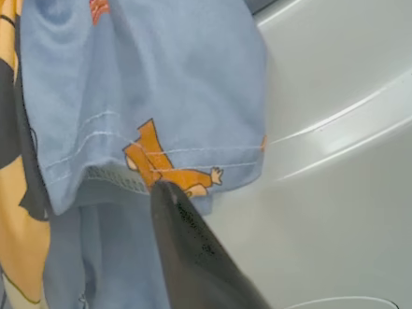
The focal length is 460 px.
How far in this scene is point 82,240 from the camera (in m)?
0.200

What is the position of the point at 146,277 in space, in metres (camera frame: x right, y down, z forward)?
(-0.029, 0.060, 0.229)

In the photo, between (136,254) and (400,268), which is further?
(400,268)

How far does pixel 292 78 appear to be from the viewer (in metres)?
0.220

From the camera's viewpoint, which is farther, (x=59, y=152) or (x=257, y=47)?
(x=257, y=47)

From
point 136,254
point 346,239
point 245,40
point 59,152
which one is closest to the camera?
point 59,152

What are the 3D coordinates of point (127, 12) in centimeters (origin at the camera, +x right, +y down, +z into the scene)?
(-2.7, -5.0, 15.8)

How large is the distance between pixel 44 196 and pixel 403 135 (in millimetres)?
163

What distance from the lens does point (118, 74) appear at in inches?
6.06

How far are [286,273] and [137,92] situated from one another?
194mm

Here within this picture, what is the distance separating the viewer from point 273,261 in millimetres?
299

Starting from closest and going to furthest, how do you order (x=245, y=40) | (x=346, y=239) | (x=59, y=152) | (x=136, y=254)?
(x=59, y=152), (x=245, y=40), (x=136, y=254), (x=346, y=239)

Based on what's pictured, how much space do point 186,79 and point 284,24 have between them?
0.057 meters

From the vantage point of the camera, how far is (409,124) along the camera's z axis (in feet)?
0.756

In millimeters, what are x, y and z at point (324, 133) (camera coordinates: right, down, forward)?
(53, -10, 238)

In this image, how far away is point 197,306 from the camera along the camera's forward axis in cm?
8.6

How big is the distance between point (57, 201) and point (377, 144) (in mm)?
152

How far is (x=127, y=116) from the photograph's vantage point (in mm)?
154

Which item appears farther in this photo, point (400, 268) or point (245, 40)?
point (400, 268)

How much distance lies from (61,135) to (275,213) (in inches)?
5.65

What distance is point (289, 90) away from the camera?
0.735ft

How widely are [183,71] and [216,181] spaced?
41mm

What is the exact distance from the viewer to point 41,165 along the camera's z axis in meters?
0.148
